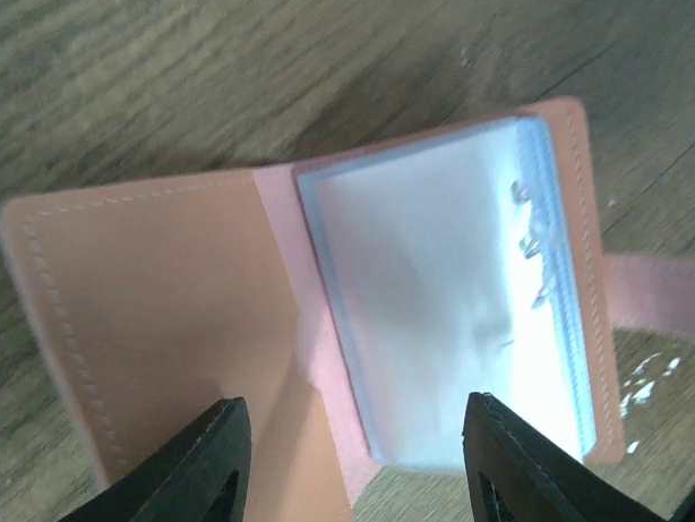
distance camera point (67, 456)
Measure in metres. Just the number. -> 0.124
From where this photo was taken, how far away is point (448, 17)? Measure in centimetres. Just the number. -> 14.7
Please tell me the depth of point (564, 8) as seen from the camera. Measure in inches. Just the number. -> 6.3
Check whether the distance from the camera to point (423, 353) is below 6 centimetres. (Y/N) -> N
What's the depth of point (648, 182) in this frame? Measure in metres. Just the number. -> 0.181
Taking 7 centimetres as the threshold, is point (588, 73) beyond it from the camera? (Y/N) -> Y
